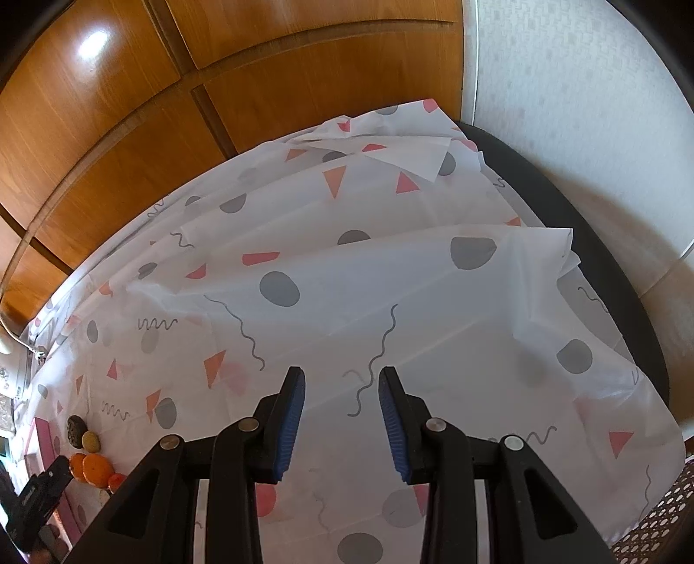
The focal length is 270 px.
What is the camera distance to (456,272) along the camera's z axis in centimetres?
15.8

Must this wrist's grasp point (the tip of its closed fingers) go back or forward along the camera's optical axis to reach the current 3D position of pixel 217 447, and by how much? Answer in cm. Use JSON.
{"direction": "back", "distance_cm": 6.9}

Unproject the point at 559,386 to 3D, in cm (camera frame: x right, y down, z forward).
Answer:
(16.5, 6.4, 14.3)

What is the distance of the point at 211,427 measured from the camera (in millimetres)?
179

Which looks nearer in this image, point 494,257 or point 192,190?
point 494,257

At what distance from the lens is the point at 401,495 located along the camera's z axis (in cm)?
13.9

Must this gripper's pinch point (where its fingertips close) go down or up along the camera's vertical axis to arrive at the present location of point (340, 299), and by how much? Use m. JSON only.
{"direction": "up", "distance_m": 0.039}

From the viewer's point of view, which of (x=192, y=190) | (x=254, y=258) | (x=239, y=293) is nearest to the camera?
(x=239, y=293)

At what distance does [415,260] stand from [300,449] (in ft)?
0.490

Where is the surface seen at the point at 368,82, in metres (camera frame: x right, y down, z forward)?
(0.037, -0.305, 0.275)

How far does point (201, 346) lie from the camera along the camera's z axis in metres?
0.214

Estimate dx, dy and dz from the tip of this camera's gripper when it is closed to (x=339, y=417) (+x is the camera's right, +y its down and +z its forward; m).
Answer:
(-0.003, 0.042, 0.040)

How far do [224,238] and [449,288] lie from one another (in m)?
0.214

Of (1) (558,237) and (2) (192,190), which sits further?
(2) (192,190)

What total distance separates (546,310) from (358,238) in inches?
6.57

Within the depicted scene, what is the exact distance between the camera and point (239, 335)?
21.2cm

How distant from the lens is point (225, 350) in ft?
0.684

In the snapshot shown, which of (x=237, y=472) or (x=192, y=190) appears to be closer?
(x=237, y=472)

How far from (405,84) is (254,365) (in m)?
0.417

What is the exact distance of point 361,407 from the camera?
0.557ft

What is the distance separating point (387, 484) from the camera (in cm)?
14.4

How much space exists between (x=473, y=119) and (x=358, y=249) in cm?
39.9

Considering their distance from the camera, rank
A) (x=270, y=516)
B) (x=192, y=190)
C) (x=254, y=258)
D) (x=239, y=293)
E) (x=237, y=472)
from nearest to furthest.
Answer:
(x=237, y=472) → (x=270, y=516) → (x=239, y=293) → (x=254, y=258) → (x=192, y=190)

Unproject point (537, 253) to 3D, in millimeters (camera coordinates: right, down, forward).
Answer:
(128, -32, 138)

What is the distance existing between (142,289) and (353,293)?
0.797 ft

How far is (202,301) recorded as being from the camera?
0.709ft

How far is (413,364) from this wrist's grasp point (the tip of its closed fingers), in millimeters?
67
